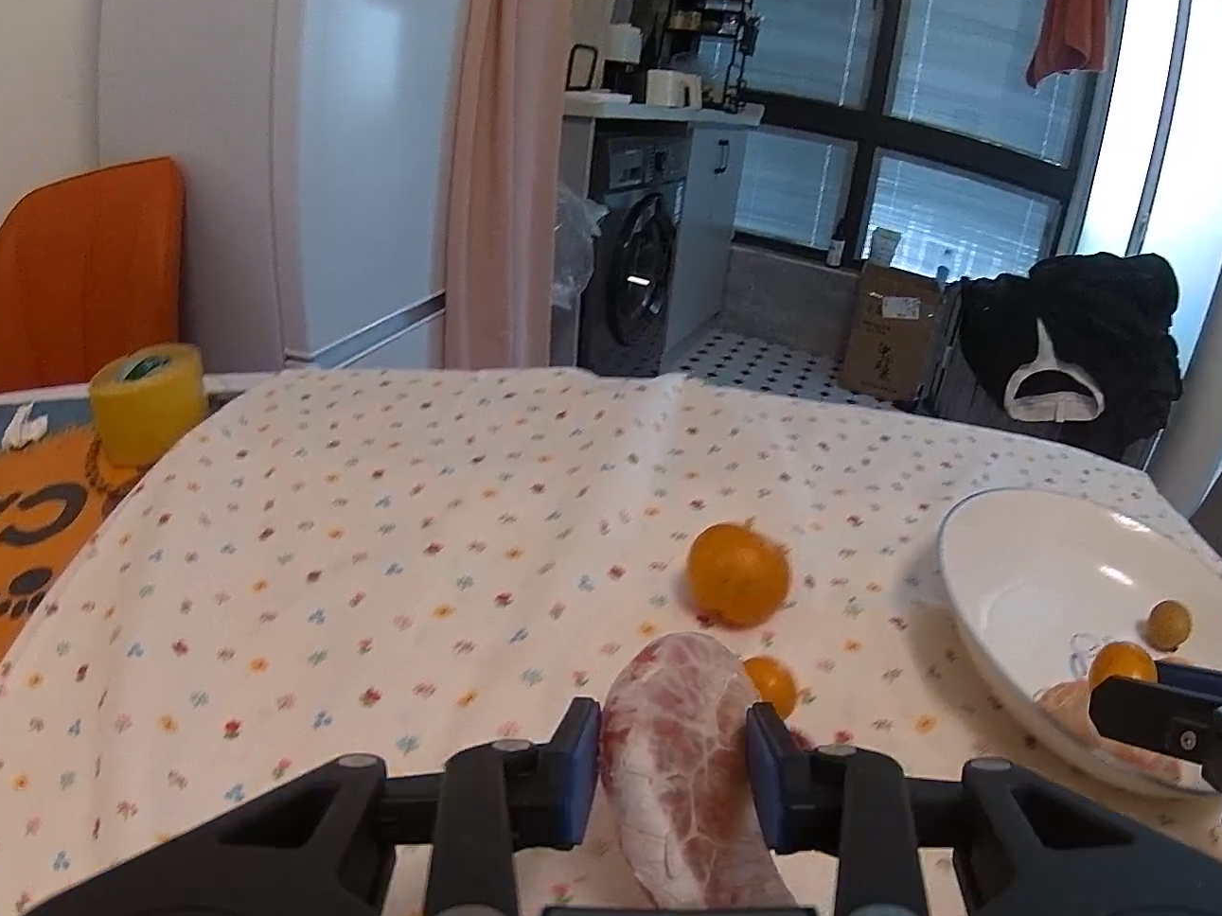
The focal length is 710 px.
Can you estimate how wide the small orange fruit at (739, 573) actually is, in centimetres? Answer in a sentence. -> Edge to edge, the small orange fruit at (739, 573) spans 4.3 cm.
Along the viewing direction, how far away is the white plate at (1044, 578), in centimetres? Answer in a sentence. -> From where the picture was taken, the white plate at (1044, 578) is about 33.5 cm away.
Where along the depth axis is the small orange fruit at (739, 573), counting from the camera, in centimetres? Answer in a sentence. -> The small orange fruit at (739, 573) sits 28.1 cm from the camera.
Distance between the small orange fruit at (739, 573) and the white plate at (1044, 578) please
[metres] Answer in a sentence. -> The Euclidean distance from the small orange fruit at (739, 573) to the white plate at (1044, 578) measures 0.176 m.
